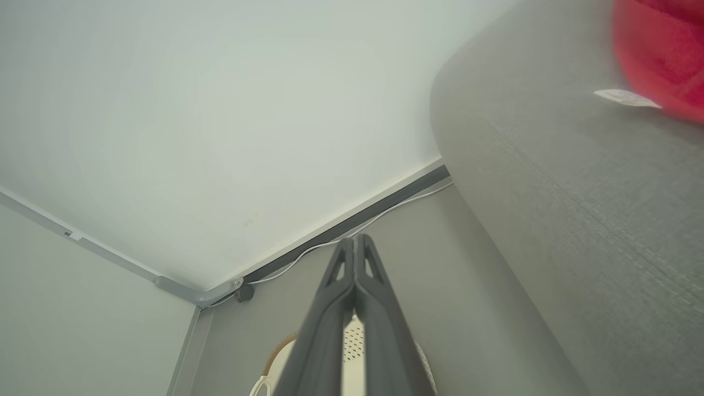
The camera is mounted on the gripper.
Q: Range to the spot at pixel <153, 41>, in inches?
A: That's 19.6 in.
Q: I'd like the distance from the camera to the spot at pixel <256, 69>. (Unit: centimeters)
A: About 55.0 cm from the camera.
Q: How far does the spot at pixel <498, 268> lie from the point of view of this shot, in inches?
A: 20.9 in from the camera.
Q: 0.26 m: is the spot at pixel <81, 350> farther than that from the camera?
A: yes
